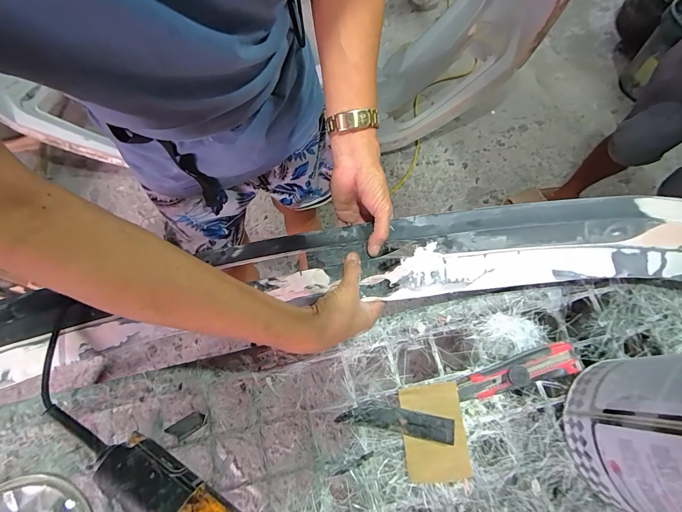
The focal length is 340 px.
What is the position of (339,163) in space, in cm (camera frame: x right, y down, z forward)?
(-0.2, -11.0, 39.9)

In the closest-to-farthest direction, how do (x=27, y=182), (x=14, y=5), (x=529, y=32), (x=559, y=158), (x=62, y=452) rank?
(x=14, y=5), (x=27, y=182), (x=62, y=452), (x=529, y=32), (x=559, y=158)

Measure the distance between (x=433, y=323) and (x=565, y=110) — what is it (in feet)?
5.439

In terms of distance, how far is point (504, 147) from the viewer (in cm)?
147.4

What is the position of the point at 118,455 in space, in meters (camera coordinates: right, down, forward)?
(-0.211, 0.189, 0.319)

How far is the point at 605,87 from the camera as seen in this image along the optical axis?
161.4cm

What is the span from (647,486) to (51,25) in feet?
1.786

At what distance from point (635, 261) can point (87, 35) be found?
566 mm

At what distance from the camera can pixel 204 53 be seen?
0.861 feet

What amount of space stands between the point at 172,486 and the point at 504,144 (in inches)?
63.34

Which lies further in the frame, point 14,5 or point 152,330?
point 152,330

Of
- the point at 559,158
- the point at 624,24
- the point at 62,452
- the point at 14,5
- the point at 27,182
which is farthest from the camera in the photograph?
the point at 624,24

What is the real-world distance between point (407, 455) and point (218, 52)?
0.436 meters

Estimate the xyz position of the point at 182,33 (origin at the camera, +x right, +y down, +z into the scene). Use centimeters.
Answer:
(-11.4, -16.0, 23.7)

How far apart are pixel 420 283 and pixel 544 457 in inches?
9.13

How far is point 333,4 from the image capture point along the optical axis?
335 mm

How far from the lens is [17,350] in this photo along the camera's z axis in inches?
13.79

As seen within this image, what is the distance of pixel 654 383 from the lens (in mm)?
309

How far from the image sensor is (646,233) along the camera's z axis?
1.369 ft

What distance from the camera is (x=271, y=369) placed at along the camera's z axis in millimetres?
405

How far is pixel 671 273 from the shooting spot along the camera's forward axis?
1.362 ft

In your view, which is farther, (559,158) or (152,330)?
(559,158)
